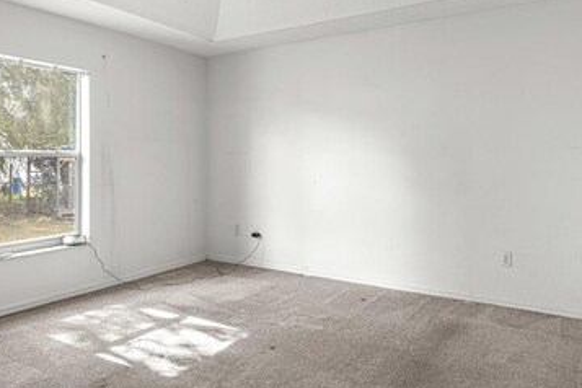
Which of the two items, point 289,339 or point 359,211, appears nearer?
point 289,339

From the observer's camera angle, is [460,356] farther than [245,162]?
No

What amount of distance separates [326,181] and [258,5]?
184 cm

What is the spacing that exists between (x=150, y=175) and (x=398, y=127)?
8.21 feet

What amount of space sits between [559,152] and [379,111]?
1.50 m

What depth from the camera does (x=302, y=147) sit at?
17.2 feet

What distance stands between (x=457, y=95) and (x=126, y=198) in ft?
10.5

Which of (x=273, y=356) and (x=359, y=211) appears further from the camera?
(x=359, y=211)

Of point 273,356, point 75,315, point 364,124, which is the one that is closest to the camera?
point 273,356

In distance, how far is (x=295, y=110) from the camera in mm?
5243

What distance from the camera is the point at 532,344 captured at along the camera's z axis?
3485 mm

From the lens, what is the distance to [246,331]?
3579 millimetres

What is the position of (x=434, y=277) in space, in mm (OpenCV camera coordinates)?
(1240, 722, 4613)

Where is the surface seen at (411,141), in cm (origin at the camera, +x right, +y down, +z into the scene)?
(108, -49, 464)

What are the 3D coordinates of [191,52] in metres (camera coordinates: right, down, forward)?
(-1.13, -1.60, 5.47)

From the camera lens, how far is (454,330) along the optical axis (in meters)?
3.72

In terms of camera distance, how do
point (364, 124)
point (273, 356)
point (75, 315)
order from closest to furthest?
point (273, 356), point (75, 315), point (364, 124)

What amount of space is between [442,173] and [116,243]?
3073 mm

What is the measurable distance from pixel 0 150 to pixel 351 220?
3.19m

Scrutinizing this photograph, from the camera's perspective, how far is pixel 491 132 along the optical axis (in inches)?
170

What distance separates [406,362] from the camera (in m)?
3.14

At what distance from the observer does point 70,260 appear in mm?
4320

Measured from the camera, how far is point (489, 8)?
422 centimetres
